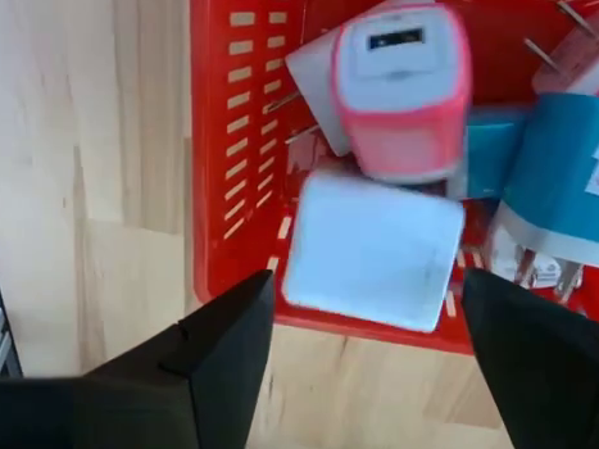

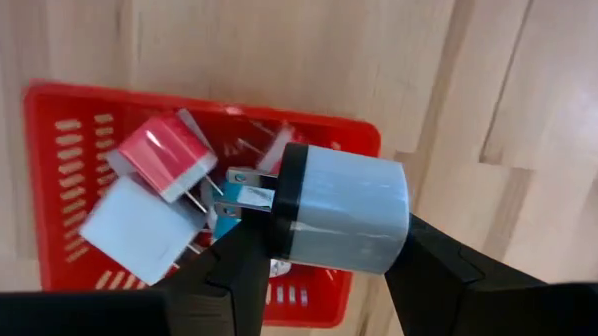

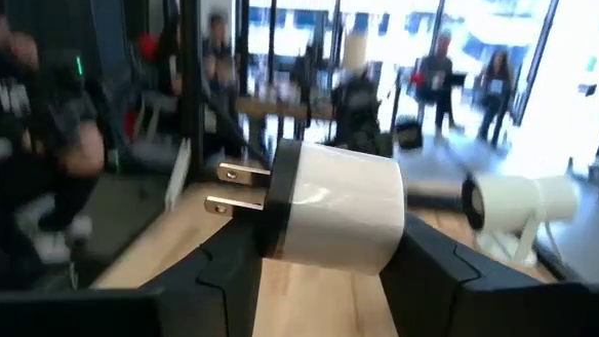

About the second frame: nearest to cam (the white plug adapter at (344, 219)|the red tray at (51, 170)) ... The white plug adapter.
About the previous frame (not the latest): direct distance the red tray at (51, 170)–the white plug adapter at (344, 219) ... 14.9 cm.
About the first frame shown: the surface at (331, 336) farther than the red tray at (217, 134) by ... 10.2 cm.
